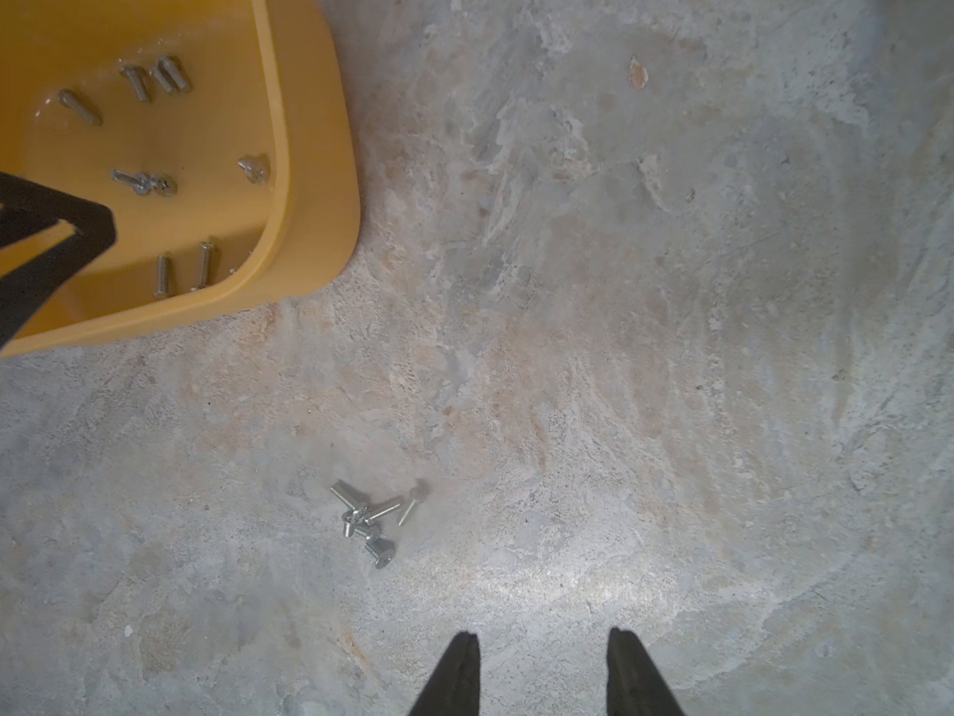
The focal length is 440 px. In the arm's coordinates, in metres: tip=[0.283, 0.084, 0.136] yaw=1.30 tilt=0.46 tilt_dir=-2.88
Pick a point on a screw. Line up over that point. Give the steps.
Screw: pixel (69, 100)
Where the gripper would land: (609, 490)
Offset right in the picture ≈ -0.318 m
Offset up in the picture ≈ 0.201 m
Picture right, in the arm's axes = (cos(yaw), sin(yaw)) = (cos(1.30), sin(1.30)) = (0.267, 0.964)
Picture up, in the arm's axes = (-sin(yaw), cos(yaw)) = (-0.964, 0.267)
Move = offset right × picture right + offset up × picture up = -0.318 × (0.267, 0.964) + 0.201 × (-0.964, 0.267) = (-0.279, -0.253) m
New position = tip + move = (0.283, 0.084) + (-0.279, -0.253) = (0.004, -0.169) m
Distance to move = √((-0.279)² + (-0.253)²) = 0.377 m
Already lined up (within 0.02 m)? 0.377 ≥ 0.02, so no
